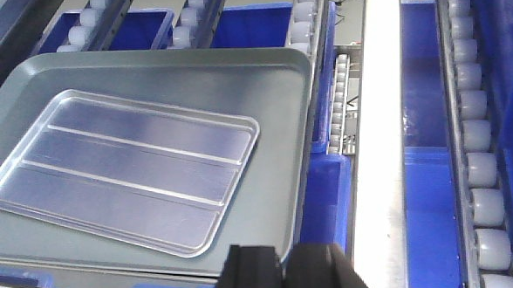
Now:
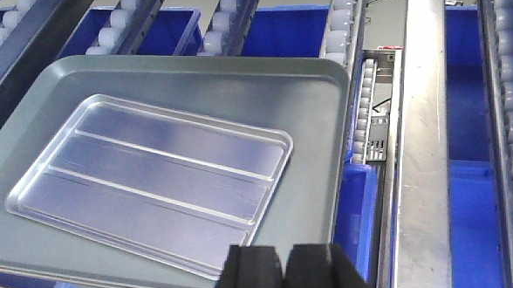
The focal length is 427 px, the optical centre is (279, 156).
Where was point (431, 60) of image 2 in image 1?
[388, 46]
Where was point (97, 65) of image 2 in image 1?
[67, 61]
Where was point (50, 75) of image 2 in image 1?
[21, 74]
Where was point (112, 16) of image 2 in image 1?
[82, 15]
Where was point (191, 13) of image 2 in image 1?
[164, 14]
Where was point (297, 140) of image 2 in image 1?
[263, 125]
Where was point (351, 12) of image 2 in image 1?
[314, 4]
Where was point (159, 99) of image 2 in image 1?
[130, 93]
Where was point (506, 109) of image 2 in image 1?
[459, 89]
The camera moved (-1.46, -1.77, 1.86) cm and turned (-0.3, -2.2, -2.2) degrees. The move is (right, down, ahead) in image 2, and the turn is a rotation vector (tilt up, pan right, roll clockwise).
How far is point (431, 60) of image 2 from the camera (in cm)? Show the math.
Match in image 1: (388, 46)
Lens distortion: small
Corrected for the turn = (388, 46) rotated by (0.3, 2.2, 2.2) degrees = (410, 47)
Shift in x = 410 − 431 = -21 px
Pixels from centre = 410 − 279 = 131 px
Depth = (focal length × move right − pixels from centre × move ahead) ÷ shift = (427 × (-1.46) − 131 × 1.86) ÷ (-21) = (-623.42 − 243.66) ÷ (-21) = -867.08 ÷ (-21) = 41.3 cm
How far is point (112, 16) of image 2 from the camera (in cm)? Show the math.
Match in image 1: (82, 15)
Lens distortion: small
Corrected for the turn = (82, 15) rotated by (0.3, 2.2, 2.2) degrees = (107, 8)
Shift in y = 8 − 16 = -8 px, too small to triangulate
Depth by eye ≈ 59.3 cm
